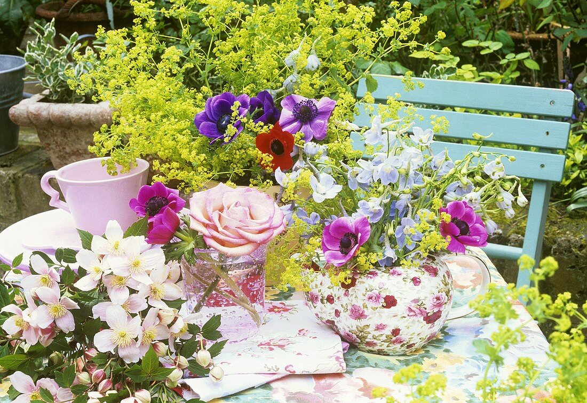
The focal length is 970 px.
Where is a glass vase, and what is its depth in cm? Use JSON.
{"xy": [227, 290], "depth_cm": 120.3}
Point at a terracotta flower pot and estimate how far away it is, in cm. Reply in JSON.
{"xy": [62, 126], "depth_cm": 226.1}
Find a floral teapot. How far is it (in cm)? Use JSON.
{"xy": [391, 305], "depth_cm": 114.3}
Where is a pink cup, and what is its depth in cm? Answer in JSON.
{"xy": [95, 193], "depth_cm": 130.0}
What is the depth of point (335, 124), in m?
1.26
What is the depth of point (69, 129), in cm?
227.9
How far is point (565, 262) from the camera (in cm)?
220.6
